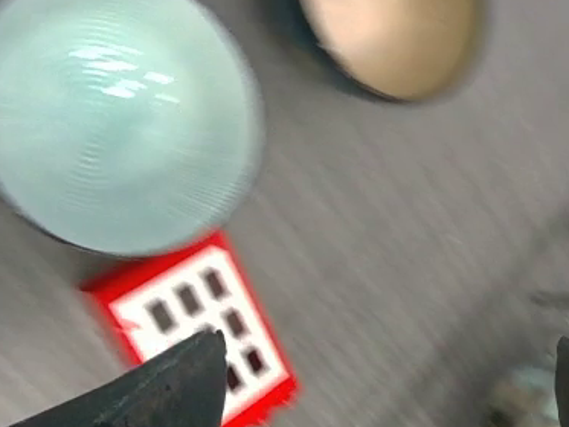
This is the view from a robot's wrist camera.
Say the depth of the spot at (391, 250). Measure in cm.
41.1 cm
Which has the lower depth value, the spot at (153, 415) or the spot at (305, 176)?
The spot at (153, 415)
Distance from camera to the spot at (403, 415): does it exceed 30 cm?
Yes
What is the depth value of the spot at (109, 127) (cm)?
29.4 cm
